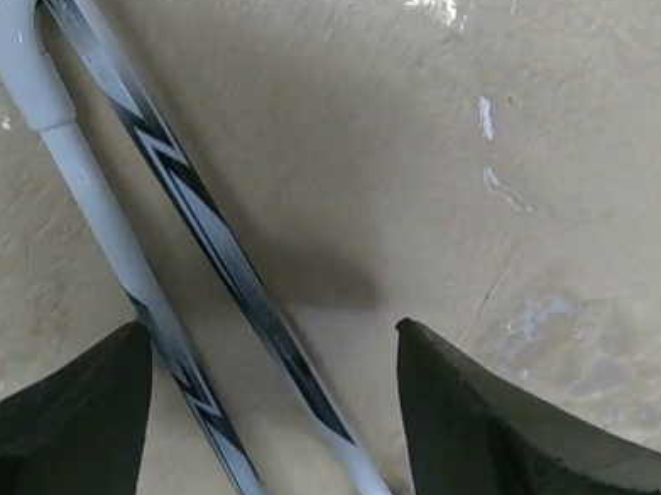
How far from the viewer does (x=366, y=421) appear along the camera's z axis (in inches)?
6.96

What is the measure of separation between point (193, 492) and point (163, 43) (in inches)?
4.57

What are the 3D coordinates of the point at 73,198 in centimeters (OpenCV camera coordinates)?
(-5.2, -1.0, 13.1)

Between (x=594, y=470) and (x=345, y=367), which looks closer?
(x=594, y=470)

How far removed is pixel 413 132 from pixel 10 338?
0.098 m

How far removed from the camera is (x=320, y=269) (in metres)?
0.152

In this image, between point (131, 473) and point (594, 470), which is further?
point (131, 473)

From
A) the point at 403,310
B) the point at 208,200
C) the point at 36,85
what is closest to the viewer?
the point at 36,85

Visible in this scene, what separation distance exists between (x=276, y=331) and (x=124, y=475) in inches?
1.88

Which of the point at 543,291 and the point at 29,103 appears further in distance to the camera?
the point at 543,291

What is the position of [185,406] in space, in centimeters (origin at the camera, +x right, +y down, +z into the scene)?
(-3.6, 3.9, 16.1)

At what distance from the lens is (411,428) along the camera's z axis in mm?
133

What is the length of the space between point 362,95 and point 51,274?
75 mm

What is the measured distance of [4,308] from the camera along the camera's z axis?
138mm

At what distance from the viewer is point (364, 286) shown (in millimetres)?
157

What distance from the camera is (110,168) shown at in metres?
0.130

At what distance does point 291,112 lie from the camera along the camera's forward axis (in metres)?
0.134

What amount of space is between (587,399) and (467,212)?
0.076 metres

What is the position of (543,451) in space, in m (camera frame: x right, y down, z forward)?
(0.024, 0.023, 0.077)

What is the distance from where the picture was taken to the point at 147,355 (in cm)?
13.5

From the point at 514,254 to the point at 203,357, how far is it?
0.079m

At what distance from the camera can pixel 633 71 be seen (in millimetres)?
149

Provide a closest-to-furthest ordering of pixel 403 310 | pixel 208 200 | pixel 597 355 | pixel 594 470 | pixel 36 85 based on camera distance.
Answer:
1. pixel 594 470
2. pixel 36 85
3. pixel 208 200
4. pixel 403 310
5. pixel 597 355
